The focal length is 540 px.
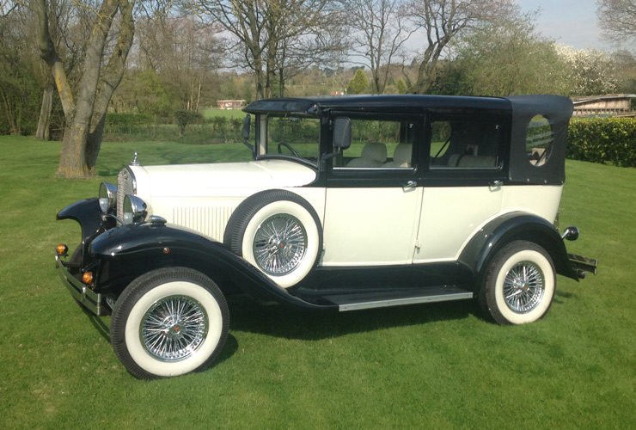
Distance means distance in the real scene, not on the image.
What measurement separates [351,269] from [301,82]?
2919cm

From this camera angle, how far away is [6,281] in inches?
232

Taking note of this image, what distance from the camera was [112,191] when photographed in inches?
199

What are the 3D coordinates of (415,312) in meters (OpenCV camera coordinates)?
(1.00, 1.00, 5.57)

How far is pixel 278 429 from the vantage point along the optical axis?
346 centimetres

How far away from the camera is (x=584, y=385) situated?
411 cm

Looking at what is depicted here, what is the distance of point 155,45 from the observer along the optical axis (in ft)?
41.0

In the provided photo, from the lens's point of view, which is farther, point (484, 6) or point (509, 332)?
point (484, 6)

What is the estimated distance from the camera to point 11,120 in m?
28.8

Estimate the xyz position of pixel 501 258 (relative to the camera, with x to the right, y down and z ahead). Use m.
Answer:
(1.68, 0.40, 5.00)

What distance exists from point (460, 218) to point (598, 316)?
1842 millimetres

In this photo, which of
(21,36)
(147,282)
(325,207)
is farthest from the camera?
(21,36)

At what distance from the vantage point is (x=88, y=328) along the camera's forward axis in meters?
4.78

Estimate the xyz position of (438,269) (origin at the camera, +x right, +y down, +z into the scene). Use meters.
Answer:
(1.13, 0.51, 5.12)

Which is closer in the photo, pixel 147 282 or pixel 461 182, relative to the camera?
pixel 147 282

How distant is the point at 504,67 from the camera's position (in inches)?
1075

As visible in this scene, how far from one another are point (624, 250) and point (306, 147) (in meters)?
5.88

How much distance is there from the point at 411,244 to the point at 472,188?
2.55 ft

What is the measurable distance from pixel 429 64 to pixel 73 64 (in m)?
19.3

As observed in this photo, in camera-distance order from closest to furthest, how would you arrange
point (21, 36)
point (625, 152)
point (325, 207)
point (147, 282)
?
point (147, 282) → point (325, 207) → point (625, 152) → point (21, 36)

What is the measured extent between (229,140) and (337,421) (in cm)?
2560

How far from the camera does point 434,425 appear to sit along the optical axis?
3.57 meters
